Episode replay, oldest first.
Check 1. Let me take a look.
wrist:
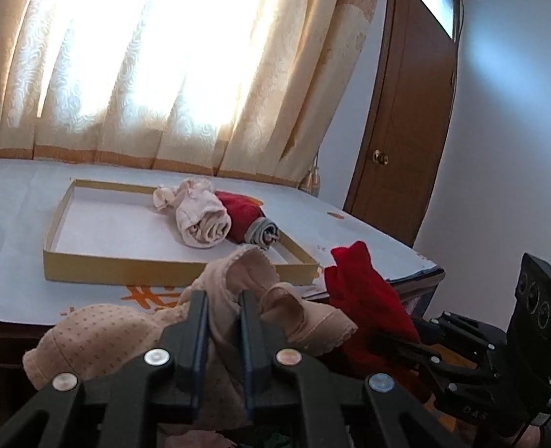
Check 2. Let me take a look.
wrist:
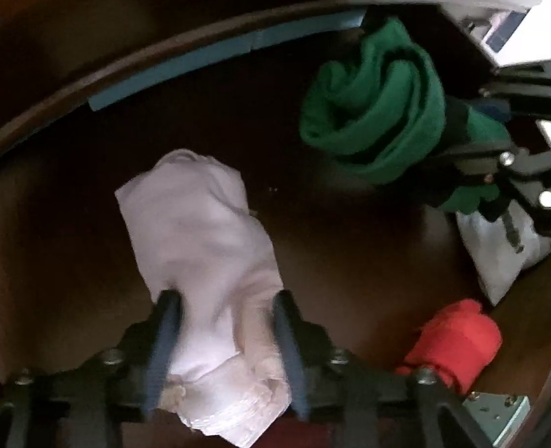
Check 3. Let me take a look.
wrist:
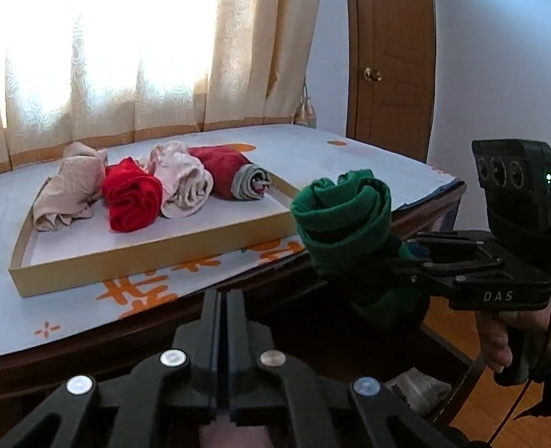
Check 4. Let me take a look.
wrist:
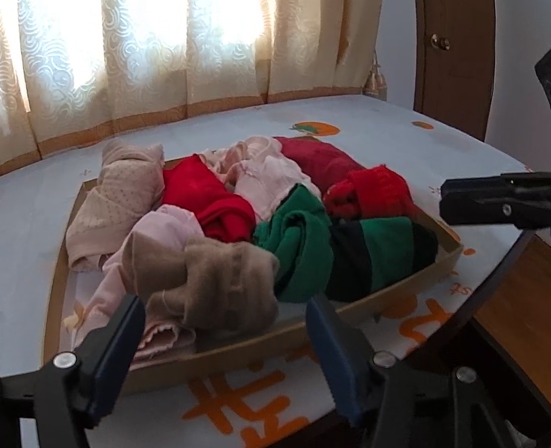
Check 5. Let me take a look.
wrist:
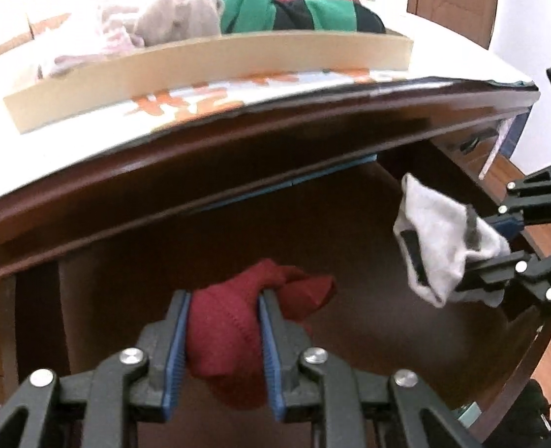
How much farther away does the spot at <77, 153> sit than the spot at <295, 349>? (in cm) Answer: 2.1 cm
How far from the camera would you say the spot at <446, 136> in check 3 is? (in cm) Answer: 152.8 cm
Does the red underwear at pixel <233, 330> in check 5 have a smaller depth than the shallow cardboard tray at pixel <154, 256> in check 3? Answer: yep
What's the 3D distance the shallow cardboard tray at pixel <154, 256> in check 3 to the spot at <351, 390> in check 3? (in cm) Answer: 20.3 cm
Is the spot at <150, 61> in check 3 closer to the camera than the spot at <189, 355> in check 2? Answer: nope
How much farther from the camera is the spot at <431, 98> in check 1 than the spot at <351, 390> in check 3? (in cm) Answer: 128.9 cm
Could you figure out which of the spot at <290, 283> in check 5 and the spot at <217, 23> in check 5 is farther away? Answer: the spot at <217, 23> in check 5
